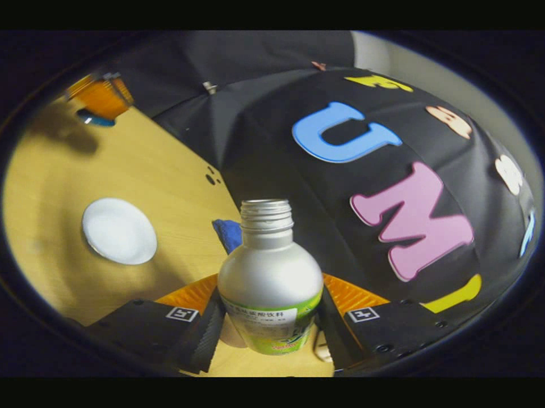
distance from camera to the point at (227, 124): 29.6 in
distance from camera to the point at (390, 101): 21.2 in
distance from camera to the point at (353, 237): 18.9 in
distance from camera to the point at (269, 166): 26.6 in
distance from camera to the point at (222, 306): 3.9 in
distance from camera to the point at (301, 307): 3.5 in
